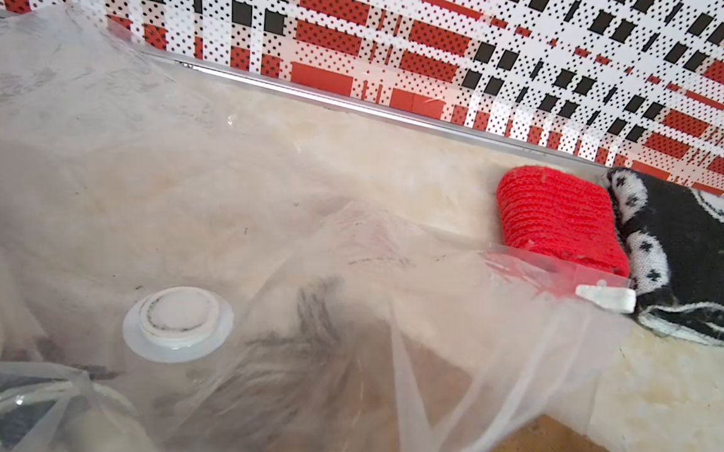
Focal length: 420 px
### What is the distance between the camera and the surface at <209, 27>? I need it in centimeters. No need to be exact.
47 centimeters

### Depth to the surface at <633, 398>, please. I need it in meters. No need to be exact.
0.33 meters

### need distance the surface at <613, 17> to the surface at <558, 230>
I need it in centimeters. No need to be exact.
26 centimeters

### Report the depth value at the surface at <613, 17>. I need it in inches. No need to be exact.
18 inches

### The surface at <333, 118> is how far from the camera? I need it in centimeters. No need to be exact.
45 centimeters

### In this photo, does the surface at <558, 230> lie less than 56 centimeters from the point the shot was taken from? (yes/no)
Yes

